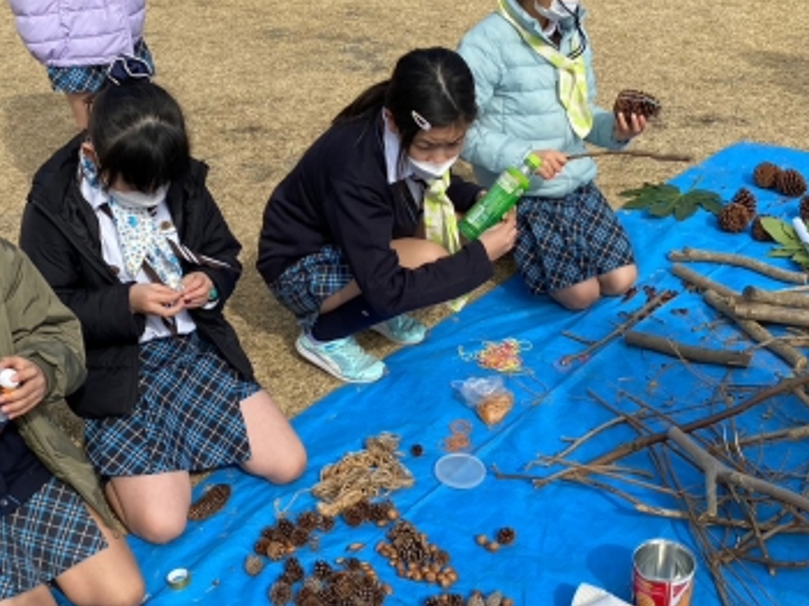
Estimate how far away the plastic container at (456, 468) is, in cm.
343.4
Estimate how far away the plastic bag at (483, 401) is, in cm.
374.8
